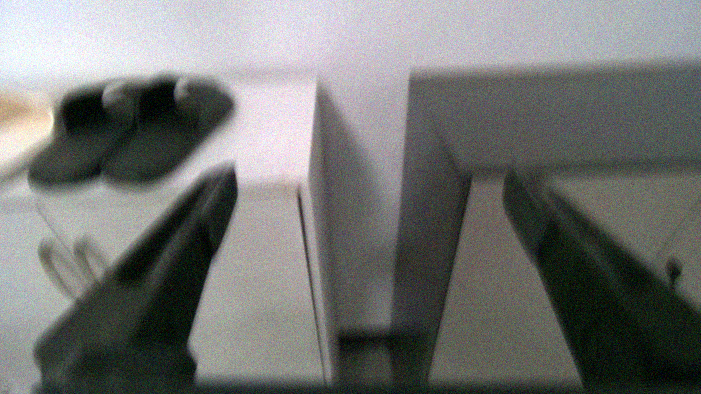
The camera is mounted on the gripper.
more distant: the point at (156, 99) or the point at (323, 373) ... point at (323, 373)
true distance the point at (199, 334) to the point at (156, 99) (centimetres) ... 32
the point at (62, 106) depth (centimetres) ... 41
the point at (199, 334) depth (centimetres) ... 50
